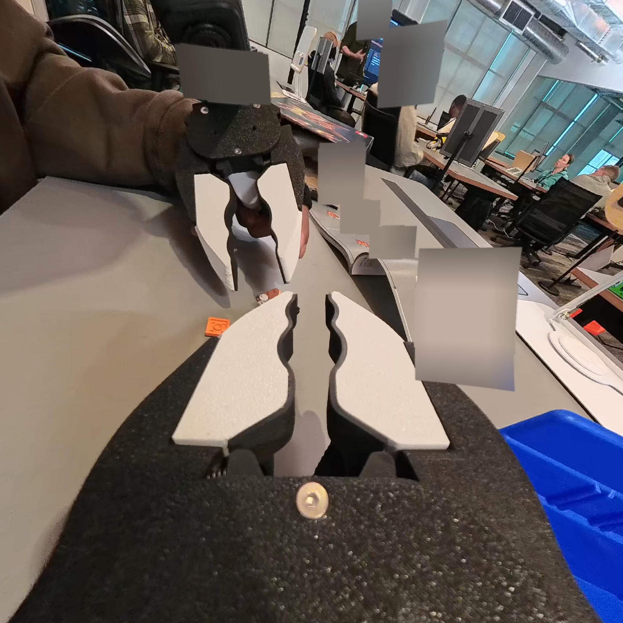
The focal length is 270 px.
Point (563, 499) is at a depth of 0.13 metres.
The distance between the lens and point (13, 580) is 0.10 metres.
Of point (536, 282) and point (28, 34), the more remote from the camera is point (536, 282).
Along the viewing axis, point (535, 216) lies beyond point (361, 372) by 3.14 metres.
Point (596, 194) lies at roughly 2.89 metres from the camera.
The distance separating point (361, 372) and point (28, 34) is roughly 0.41 metres.
